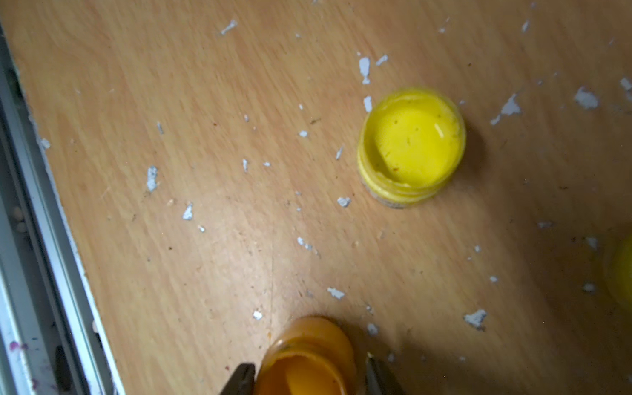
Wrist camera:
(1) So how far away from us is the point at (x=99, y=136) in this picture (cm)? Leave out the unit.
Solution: 14.5
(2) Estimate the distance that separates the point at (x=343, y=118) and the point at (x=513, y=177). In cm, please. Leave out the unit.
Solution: 7.0
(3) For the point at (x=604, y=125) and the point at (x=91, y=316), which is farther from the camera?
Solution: point at (x=91, y=316)
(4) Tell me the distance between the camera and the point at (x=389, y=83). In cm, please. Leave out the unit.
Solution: 12.6
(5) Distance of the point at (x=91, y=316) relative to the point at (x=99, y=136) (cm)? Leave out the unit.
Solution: 9.8
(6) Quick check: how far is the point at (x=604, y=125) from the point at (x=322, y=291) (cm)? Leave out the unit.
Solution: 12.0
